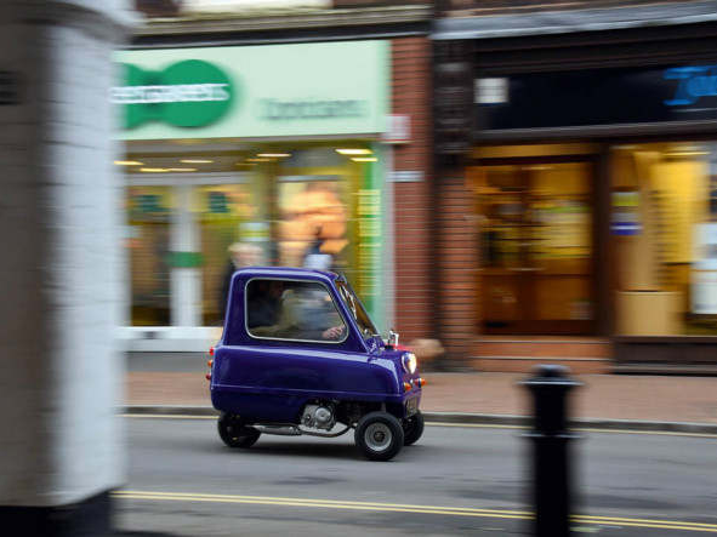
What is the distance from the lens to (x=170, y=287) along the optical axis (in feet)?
52.0

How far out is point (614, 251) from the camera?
14.1m

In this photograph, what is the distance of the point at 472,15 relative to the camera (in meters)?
14.3

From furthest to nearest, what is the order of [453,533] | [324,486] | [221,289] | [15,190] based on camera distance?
[221,289] > [324,486] > [453,533] > [15,190]

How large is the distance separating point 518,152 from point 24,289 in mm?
12079

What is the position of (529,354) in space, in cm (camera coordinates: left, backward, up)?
(-254, -1436, -128)

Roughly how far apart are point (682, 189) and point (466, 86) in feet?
11.3

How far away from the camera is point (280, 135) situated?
14.7 m

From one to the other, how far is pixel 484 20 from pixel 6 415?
468 inches

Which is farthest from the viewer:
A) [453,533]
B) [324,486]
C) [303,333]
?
[303,333]

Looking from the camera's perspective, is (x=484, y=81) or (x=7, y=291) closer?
(x=7, y=291)

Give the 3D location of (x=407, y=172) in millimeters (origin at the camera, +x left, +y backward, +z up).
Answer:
(-727, -14456, 1436)

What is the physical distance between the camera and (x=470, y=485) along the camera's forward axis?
7.09 metres

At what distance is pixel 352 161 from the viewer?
1482 cm

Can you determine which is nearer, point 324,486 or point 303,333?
point 324,486

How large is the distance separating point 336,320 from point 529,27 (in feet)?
24.2

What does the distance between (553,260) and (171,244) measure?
6181 millimetres

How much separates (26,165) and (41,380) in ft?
2.56

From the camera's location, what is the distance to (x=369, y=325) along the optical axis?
8.64 m

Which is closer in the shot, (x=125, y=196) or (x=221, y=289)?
(x=221, y=289)

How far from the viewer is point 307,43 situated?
14.7 m

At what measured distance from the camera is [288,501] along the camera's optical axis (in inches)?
254

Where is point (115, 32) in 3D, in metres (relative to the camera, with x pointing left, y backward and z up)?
(0.96, -3.81, 0.94)
